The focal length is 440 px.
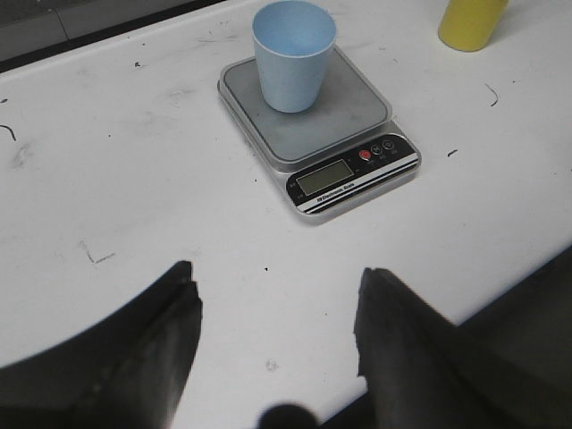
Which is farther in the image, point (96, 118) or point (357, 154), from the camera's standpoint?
point (96, 118)

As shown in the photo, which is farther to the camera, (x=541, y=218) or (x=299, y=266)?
(x=541, y=218)

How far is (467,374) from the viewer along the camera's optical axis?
7.2cm

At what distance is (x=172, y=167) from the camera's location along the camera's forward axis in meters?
0.45

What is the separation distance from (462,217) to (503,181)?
0.224ft

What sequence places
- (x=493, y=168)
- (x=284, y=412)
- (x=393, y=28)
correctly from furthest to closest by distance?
1. (x=393, y=28)
2. (x=493, y=168)
3. (x=284, y=412)

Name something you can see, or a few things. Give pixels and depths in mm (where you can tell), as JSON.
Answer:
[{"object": "silver scale", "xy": [349, 135], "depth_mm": 436}, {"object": "pale-blue cup", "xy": [293, 55]}]

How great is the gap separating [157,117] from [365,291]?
0.41m

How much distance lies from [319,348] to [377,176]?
6.72 inches

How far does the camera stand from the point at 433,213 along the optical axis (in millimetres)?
433

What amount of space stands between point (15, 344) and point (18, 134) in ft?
0.73

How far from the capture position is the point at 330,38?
1.279 feet

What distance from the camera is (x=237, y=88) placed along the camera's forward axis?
0.46m

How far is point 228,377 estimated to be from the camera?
34.4cm

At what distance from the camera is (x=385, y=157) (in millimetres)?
441

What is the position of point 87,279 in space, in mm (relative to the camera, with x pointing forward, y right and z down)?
(382, -173, 73)

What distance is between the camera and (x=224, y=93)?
467mm

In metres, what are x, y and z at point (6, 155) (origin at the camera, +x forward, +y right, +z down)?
(0.448, -0.284, -0.040)
